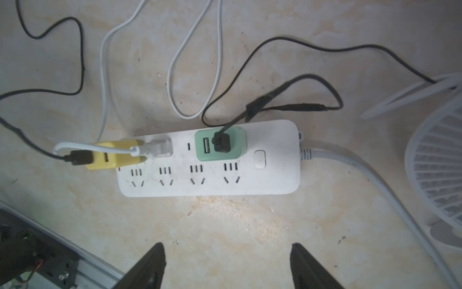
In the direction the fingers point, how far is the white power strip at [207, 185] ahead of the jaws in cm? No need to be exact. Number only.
9
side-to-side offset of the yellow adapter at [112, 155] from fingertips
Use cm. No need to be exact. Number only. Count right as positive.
-12
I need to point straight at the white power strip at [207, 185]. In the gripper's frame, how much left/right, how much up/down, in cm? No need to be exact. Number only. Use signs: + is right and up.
[-3, -3]
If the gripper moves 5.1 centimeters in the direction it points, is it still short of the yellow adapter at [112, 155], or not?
yes
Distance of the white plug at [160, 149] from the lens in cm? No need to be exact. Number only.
18
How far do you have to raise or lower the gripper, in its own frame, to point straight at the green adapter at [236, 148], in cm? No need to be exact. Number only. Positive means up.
3
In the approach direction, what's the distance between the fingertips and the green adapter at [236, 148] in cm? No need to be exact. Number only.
6
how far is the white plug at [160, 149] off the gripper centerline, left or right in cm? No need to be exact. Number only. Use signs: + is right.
-8
